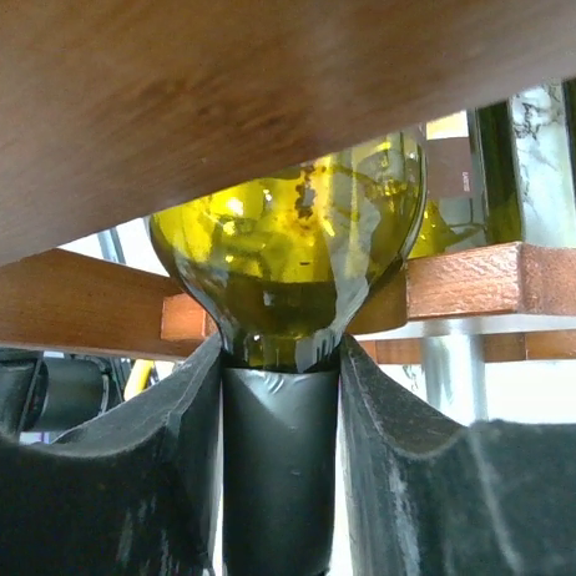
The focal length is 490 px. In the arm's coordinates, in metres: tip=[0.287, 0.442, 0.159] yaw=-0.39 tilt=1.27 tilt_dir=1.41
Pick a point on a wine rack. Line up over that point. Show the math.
Wine rack: pixel (552, 277)
Going straight down, the gripper lands at: (287, 344)
Gap right in the image ≈ 0.076 m
Gap up in the image ≈ 0.003 m
Image right, in the arm's axes = (cos(yaw), sin(yaw)) = (cos(-0.39), sin(-0.39)) = (0.925, -0.380)
Image up, in the arm's axes = (-sin(yaw), cos(yaw)) = (0.380, 0.925)
Move = gap right · image right + gap up · image up = 0.076 · (0.925, -0.380) + 0.003 · (0.380, 0.925) = (0.071, -0.026) m
New position = tip + move = (0.287, 0.442) + (0.071, -0.026) = (0.358, 0.416) m
Distance to move = √(0.071² + (-0.026)²) = 0.076 m
Lined up before moving (within 0.02 m)? 0.076 ≥ 0.02, so no
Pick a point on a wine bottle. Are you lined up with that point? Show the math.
Wine bottle: pixel (291, 246)
Going straight down, the gripper lands at: (287, 344)
Gap right in the image ≈ 0.035 m
Gap up in the image ≈ 0.009 m
Image right, in the arm's axes = (cos(yaw), sin(yaw)) = (cos(-0.39), sin(-0.39)) = (0.925, -0.380)
Image up, in the arm's axes = (-sin(yaw), cos(yaw)) = (0.380, 0.925)
Move = gap right · image right + gap up · image up = 0.035 · (0.925, -0.380) + 0.009 · (0.380, 0.925) = (0.036, -0.005) m
New position = tip + move = (0.287, 0.442) + (0.036, -0.005) = (0.323, 0.437) m
Distance to move = √(0.036² + (-0.005)²) = 0.036 m
Lined up (within 0.02 m)? 0.036 ≥ 0.02, so no
